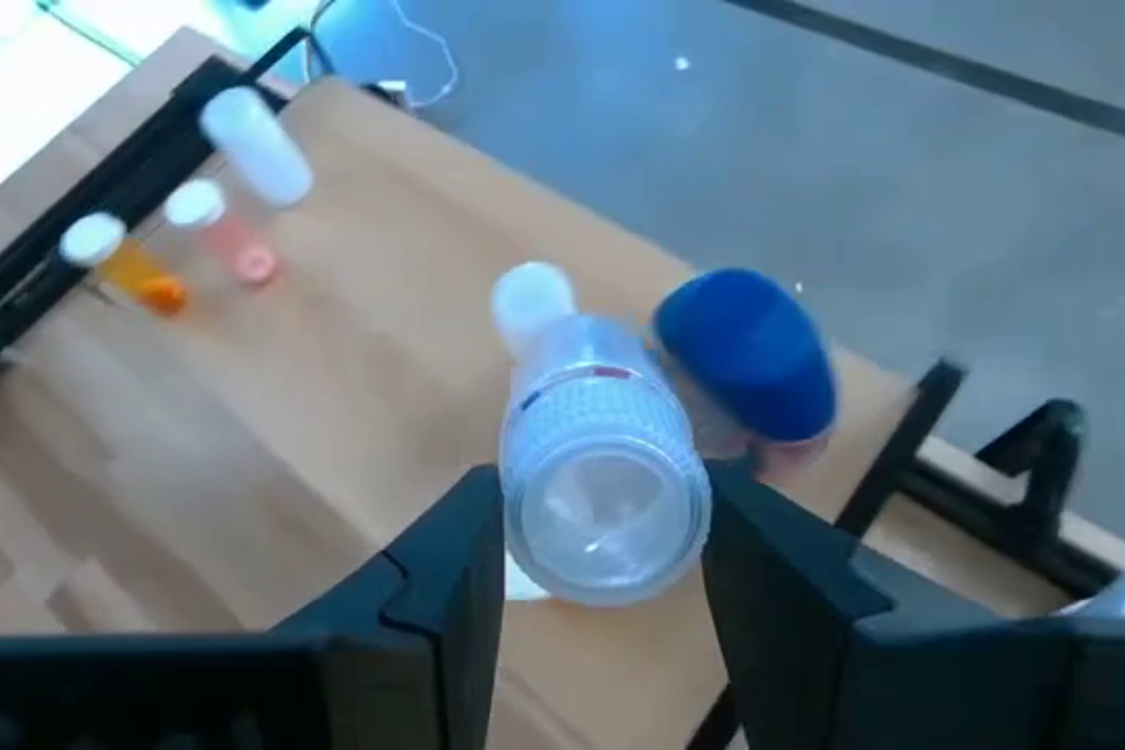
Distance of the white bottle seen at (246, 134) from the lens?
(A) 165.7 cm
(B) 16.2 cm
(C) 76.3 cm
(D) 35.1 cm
D
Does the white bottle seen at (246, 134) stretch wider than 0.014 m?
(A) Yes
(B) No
A
